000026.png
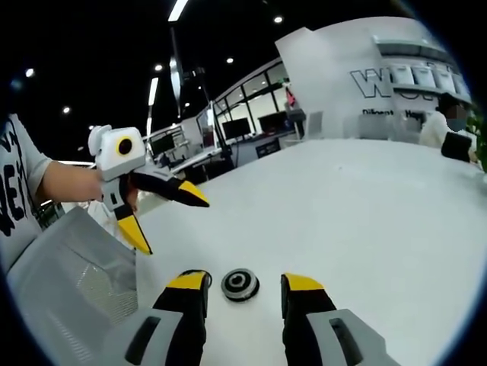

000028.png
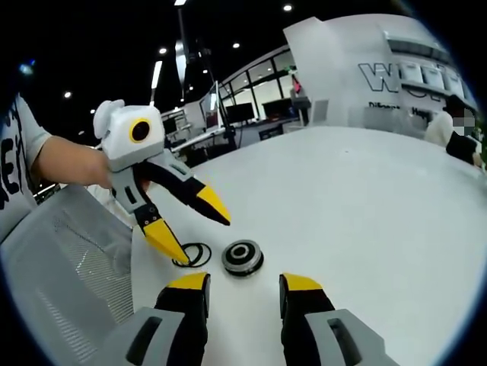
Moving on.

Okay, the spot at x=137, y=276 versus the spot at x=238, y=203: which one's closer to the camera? Between the spot at x=238, y=203 and the spot at x=137, y=276, the nearer to the camera turns out to be the spot at x=137, y=276.
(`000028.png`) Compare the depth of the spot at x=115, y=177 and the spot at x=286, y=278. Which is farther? In terms of distance to the camera, between the spot at x=115, y=177 and the spot at x=286, y=278 the larger belongs to the spot at x=115, y=177.
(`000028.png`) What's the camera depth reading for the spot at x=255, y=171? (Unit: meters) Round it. Along the camera's viewing axis, the spot at x=255, y=171 is 0.4 meters out.
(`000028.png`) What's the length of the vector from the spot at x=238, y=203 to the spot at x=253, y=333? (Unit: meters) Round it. From the spot at x=238, y=203 to the spot at x=253, y=333 it is 0.2 meters.
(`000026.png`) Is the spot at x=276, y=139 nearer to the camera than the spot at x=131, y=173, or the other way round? In the comparison between the spot at x=131, y=173 and the spot at x=276, y=139, the closer to the camera is the spot at x=131, y=173.
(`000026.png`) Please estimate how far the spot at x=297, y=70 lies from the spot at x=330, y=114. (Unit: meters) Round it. The spot at x=297, y=70 and the spot at x=330, y=114 are 0.9 meters apart.
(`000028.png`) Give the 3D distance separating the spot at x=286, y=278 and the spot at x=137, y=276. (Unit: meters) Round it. Straight-line distance, the spot at x=286, y=278 to the spot at x=137, y=276: 0.2 meters.
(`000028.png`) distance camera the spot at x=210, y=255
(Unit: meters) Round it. The range from the camera to the spot at x=210, y=255 is 0.2 meters.
